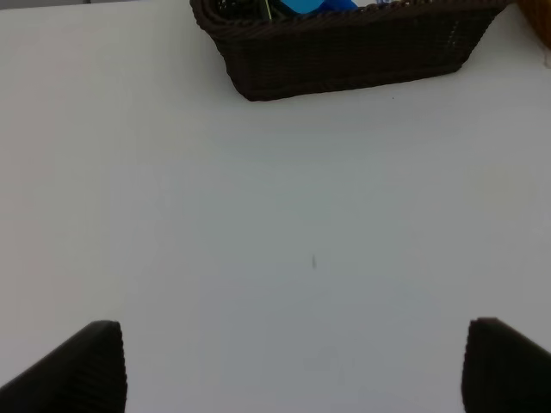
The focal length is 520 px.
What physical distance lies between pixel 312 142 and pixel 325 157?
0.02 m

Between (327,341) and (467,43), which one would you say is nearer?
(327,341)

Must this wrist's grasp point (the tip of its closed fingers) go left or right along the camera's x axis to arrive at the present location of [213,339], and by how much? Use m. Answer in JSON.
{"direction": "left", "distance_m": 0.053}

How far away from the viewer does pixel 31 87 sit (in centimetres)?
55.3

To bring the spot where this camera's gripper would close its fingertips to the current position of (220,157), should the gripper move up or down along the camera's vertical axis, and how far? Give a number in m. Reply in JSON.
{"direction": "up", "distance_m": 0.080}

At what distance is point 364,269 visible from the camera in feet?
1.39

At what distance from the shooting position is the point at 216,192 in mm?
471

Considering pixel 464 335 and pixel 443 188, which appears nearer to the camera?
pixel 464 335

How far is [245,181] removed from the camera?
479mm

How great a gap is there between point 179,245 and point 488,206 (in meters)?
0.27

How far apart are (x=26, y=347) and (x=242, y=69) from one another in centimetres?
29.5

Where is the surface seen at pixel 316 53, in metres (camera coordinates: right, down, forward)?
(0.033, -0.144, 0.483)

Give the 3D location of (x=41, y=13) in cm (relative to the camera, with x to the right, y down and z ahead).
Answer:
(-28.4, -23.4, 62.7)

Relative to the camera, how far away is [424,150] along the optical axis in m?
0.50

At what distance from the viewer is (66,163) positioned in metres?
0.49

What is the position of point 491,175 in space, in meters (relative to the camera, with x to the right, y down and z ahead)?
(0.192, -0.031, 0.480)

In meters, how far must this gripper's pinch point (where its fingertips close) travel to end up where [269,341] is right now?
0.27

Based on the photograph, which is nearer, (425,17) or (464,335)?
(464,335)

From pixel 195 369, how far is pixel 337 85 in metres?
0.31

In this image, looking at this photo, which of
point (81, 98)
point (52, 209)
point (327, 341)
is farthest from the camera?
point (81, 98)

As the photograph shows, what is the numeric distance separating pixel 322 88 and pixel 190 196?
180mm

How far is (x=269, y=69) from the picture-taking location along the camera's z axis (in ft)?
1.61

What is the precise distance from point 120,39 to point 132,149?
0.563 ft

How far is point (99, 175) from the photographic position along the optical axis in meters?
0.48

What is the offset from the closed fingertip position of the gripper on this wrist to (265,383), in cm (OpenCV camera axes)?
(-1.4, 9.3, 24.7)

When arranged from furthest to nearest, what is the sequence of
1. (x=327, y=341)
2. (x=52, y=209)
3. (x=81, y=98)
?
(x=81, y=98) > (x=52, y=209) > (x=327, y=341)

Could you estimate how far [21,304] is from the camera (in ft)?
1.34
